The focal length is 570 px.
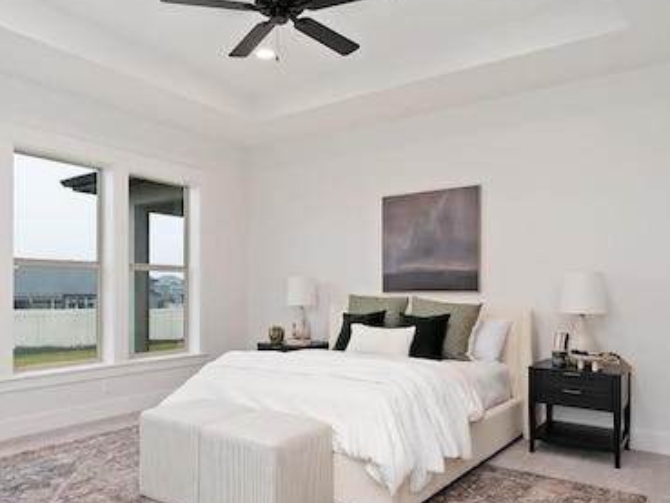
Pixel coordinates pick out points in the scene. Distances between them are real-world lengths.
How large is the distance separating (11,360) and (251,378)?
2.18 metres

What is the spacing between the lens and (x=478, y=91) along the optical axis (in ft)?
15.9

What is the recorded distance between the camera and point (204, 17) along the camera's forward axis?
3.90 metres

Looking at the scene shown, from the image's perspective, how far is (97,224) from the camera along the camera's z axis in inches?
202

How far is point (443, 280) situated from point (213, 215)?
2592 mm

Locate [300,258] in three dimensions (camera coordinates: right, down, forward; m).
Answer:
(-0.39, 0.08, 6.15)

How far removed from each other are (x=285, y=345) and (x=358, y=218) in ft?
4.84

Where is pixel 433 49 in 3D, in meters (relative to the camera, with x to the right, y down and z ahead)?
(0.74, -1.55, 4.51)

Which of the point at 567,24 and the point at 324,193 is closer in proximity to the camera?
the point at 567,24

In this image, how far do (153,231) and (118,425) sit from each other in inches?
79.7

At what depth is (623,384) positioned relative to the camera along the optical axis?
4115 millimetres

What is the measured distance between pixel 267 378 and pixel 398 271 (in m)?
2.28

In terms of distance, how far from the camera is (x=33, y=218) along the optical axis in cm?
463

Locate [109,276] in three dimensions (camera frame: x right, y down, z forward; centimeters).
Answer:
(-207, 23, 501)

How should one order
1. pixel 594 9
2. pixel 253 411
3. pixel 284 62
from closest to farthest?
pixel 253 411, pixel 594 9, pixel 284 62

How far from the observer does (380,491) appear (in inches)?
110

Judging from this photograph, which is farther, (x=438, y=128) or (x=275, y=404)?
(x=438, y=128)

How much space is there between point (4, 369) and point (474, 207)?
4.10m

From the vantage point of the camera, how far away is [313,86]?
17.0 feet

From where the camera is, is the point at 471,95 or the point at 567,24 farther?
the point at 471,95

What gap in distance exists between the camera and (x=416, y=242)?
534 cm

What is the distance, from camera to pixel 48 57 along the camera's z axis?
395 cm

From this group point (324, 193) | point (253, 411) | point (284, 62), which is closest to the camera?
point (253, 411)
